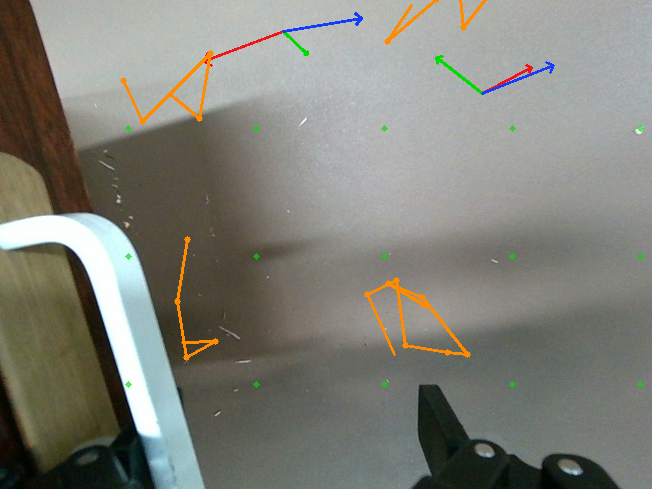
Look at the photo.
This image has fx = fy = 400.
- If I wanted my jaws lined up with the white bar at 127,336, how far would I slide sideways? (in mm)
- From here, 46 millimetres left.
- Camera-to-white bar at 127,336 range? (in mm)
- 110 millimetres.
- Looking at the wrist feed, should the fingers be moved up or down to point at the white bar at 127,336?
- Camera frame says up.
